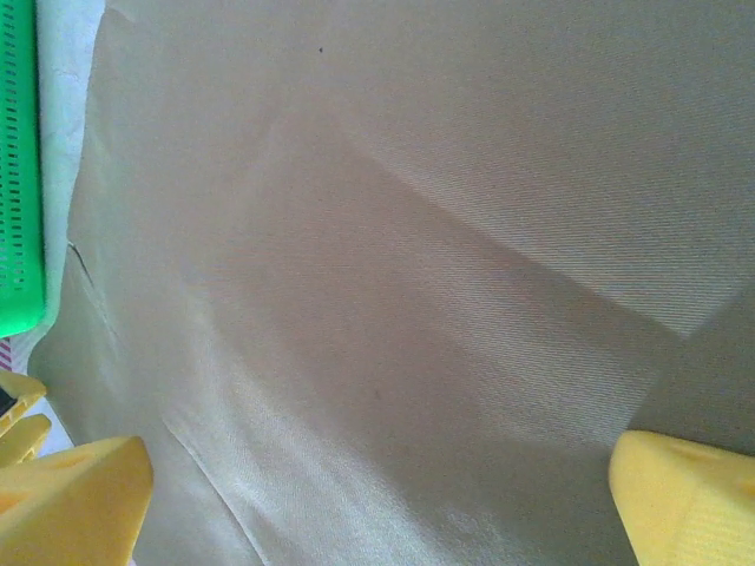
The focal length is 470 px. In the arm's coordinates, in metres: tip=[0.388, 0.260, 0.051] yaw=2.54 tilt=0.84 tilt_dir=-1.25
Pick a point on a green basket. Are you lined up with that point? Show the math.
Green basket: pixel (21, 252)
Where the gripper would land, going straight down: (473, 419)
Error right in the picture ≈ -0.413 m
Error up in the picture ≈ 0.066 m
Picture right, in the arm's axes = (cos(yaw), sin(yaw)) = (cos(2.54), sin(2.54)) = (-0.824, 0.566)
Picture up, in the arm's axes = (-sin(yaw), cos(yaw)) = (-0.566, -0.824)
Move = error right · picture right + error up · picture up = -0.413 · (-0.824, 0.566) + 0.066 · (-0.566, -0.824) = (0.303, -0.288) m
Target = tip + move = (0.388, 0.260) + (0.303, -0.288) = (0.691, -0.028) m
Distance to move = √(0.303² + (-0.288)²) = 0.418 m
Lined up (within 0.02 m)? 0.418 ≥ 0.02, so no
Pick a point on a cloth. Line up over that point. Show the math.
Cloth: pixel (402, 250)
Where the gripper would land, going straight down: (473, 419)
Error right in the picture ≈ -0.021 m
Error up in the picture ≈ 0.045 m
Picture right, in the arm's axes = (cos(yaw), sin(yaw)) = (cos(2.54), sin(2.54)) = (-0.824, 0.566)
Picture up, in the arm's axes = (-sin(yaw), cos(yaw)) = (-0.566, -0.824)
Move = error right · picture right + error up · picture up = -0.021 · (-0.824, 0.566) + 0.045 · (-0.566, -0.824) = (-0.008, -0.049) m
Target = tip + move = (0.388, 0.260) + (-0.008, -0.049) = (0.380, 0.211) m
Distance to move = √((-0.008)² + (-0.049)²) = 0.050 m
Lined up before the move (within 0.02 m)? 0.050 ≥ 0.02, so no
